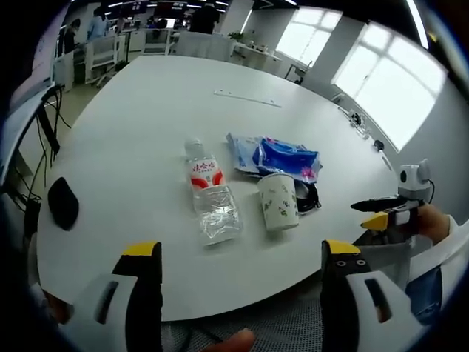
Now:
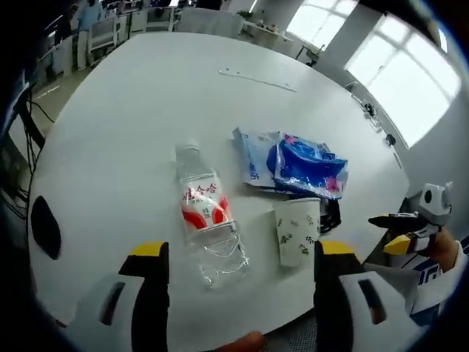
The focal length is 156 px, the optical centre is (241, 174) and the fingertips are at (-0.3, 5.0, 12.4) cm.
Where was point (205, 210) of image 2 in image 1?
[207, 177]
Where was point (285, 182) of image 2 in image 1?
[267, 169]
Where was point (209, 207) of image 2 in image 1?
[210, 175]
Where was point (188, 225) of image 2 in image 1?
[195, 187]
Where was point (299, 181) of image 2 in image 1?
[278, 169]
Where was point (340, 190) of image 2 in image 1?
[315, 177]
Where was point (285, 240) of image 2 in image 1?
[267, 206]
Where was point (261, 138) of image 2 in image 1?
[248, 141]
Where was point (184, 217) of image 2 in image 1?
[192, 183]
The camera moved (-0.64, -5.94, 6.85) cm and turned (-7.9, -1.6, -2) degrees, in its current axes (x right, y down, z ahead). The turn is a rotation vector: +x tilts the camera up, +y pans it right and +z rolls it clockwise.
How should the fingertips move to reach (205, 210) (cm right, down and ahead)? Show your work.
In image 1: (207, 177)
Lens distortion: small
Without the rotation = (207, 177) rotated by (7.9, 1.6, 2) degrees = (212, 154)
Parallax in y = 154 − 210 = -56 px
Pixels from centre = 154 − 174 = -20 px
Depth = (focal length × move down − pixels from centre × move ahead) / parallax = (156 × (-5.94) − (-20) × 6.85) / (-56) = (-926.64 − (-137)) / (-56) = -789.64 / (-56) = 14.1 cm
Right of the camera ≈ -3.4 cm
Down from the camera ≈ 3.4 cm
From the fingertips = (right, down, depth) − fingertips = (-3.4, 3.4, 14.1) − (-0.3, 5.0, 12.4) = (-3.1, -1.6, 1.7) cm
Between the fingers? no
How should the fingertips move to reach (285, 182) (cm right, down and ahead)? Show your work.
In image 1: (267, 169)
Lens distortion: small
Without the rotation = (267, 169) rotated by (7.9, 1.6, 2) degrees = (272, 148)
Parallax in y = 148 − 182 = -34 px
Pixels from centre = 148 − 174 = -26 px
Depth = (focal length × move down − pixels from centre × move ahead) / parallax = (156 × (-5.94) − (-26) × 6.85) / (-34) = (-926.64 − (-178.1)) / (-34) = -748.54 / (-34) = 22.0 cm
Right of the camera ≈ 6.4 cm
Down from the camera ≈ 1.2 cm
From the fingertips = (right, down, depth) − fingertips = (6.4, 1.2, 22.0) − (-0.3, 5.0, 12.4) = (6.7, -3.8, 9.6) cm
Between the fingers? no
